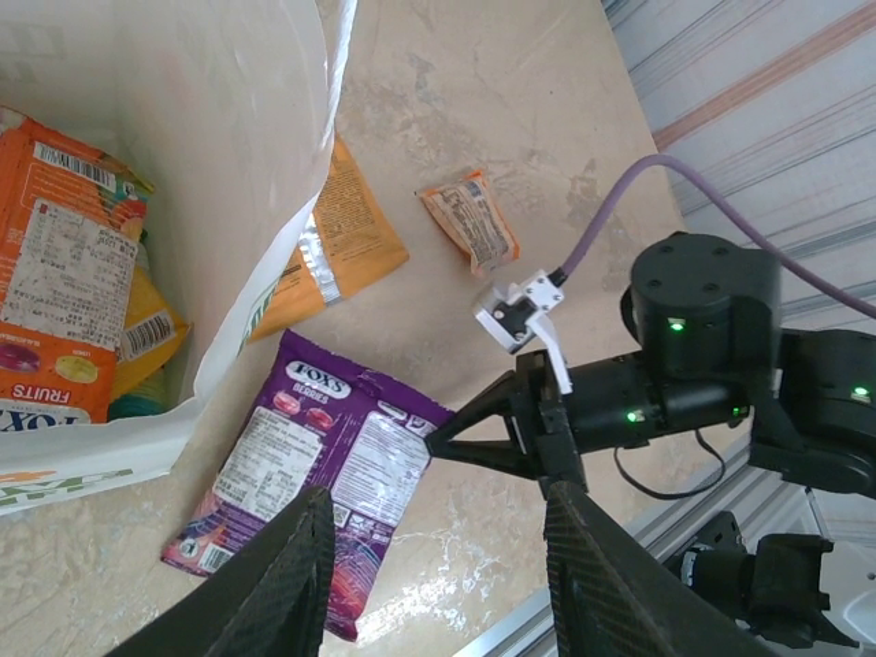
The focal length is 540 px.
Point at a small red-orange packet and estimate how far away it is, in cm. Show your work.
Location: (470, 222)
Opposite edges: (449, 182), (497, 266)
Apparent size = sqrt((497 - 449)^2 + (266 - 182)^2) = 97 px
Real size: about 9.1 cm
Depth = focal length * real size / apparent size = 540 * 9.1 / 97 = 50.7 cm
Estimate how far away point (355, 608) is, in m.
0.344
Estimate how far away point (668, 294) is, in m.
0.269
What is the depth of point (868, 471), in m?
0.264
